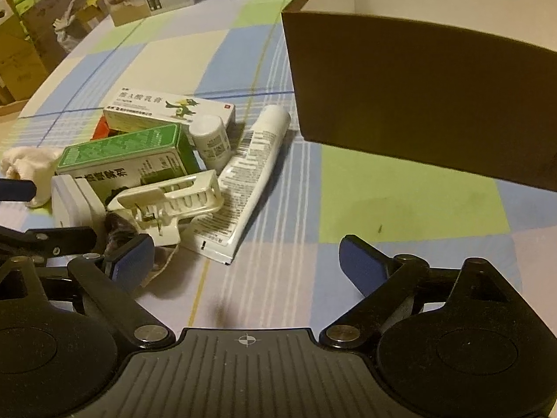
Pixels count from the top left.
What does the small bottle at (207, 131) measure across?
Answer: 2.6 cm
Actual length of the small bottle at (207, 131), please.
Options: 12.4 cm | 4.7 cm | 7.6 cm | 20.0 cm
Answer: 4.7 cm
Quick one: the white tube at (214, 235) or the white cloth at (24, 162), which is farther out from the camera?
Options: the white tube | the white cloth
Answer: the white cloth
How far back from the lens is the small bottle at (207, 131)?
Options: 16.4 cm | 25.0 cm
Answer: 25.0 cm
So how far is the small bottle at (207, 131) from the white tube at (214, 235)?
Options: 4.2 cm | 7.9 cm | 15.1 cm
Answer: 7.9 cm
